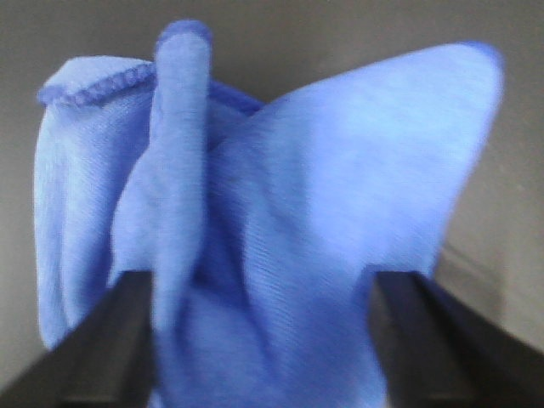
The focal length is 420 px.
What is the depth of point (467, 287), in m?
0.146
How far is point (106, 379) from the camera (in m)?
0.074
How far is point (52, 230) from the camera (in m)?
0.131
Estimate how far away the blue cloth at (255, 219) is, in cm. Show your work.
True span ≈ 12.7 cm
Endpoints: (35, 202), (443, 235)
Span in pixels = √((443 − 35)² + (235 − 202)²) = 409 px
Depth = focal length × true span / span in pixels = 420 × 12.7 / 409 = 13.0 cm
